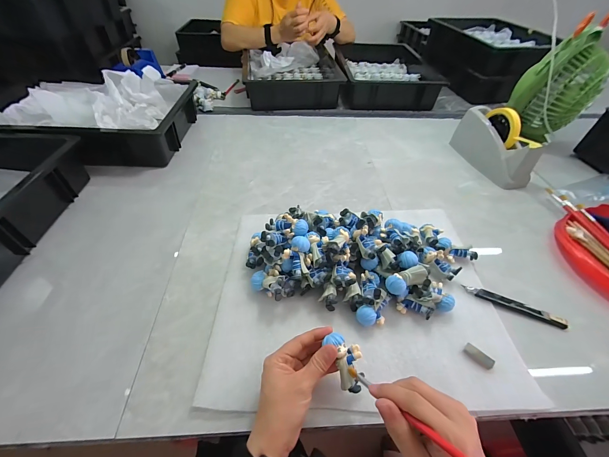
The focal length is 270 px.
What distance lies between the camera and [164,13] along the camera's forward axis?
190.8cm

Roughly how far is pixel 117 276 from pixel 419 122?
84.8 centimetres

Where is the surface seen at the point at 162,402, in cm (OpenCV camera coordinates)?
(-16.2, 19.9, 30.4)

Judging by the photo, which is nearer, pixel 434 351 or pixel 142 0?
pixel 434 351

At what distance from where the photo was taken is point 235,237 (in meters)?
0.47

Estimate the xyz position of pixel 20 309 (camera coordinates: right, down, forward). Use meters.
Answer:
(-0.381, 0.108, 0.357)

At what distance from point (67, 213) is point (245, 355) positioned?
443mm

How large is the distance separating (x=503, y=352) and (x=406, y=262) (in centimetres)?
16.5

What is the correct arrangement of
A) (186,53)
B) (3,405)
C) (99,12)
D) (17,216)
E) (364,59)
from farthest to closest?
(186,53)
(364,59)
(99,12)
(17,216)
(3,405)

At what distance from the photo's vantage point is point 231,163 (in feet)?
2.07

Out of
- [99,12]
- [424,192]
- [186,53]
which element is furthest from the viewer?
[186,53]

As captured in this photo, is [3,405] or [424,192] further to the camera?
[424,192]

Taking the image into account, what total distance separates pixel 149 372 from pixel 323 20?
104.7 cm

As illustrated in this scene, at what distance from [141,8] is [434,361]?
8.612 feet

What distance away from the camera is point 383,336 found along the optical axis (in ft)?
1.19

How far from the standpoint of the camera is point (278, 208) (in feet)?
1.75

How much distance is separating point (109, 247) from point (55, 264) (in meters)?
0.07

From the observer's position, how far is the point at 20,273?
404mm

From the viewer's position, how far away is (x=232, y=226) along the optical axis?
49.6cm

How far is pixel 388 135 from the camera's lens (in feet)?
2.48

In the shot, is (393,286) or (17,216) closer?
(393,286)

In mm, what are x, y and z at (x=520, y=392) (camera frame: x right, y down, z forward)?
(258, 196, 317)

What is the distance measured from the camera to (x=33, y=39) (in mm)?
641
